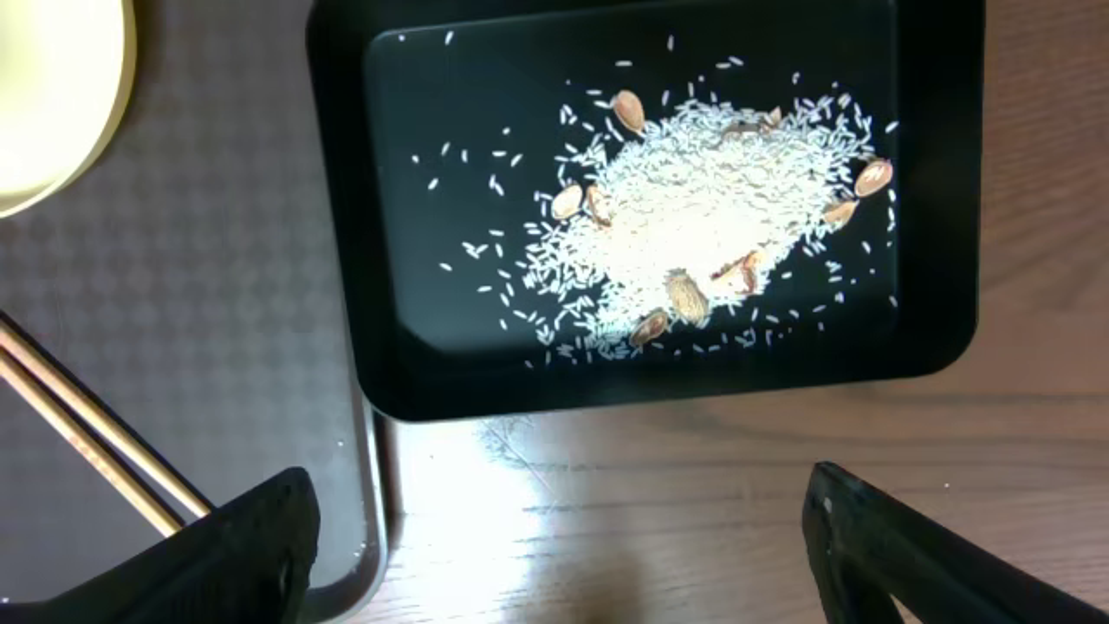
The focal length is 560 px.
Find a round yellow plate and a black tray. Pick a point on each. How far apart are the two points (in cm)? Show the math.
Round yellow plate: pixel (66, 37), depth ≈ 25.6 cm
Black tray: pixel (413, 94), depth ≈ 26.3 cm
Offset in the image plane ≈ 15.9 cm
Depth offset = 26.3 − 25.6 = 0.7 cm
Distance = √(offset in the image plane² + depth offset²) = √(15.9² + 0.7²) = 15.9 cm
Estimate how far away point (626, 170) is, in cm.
26.7
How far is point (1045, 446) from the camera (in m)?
0.29
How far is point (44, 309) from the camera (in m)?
0.28
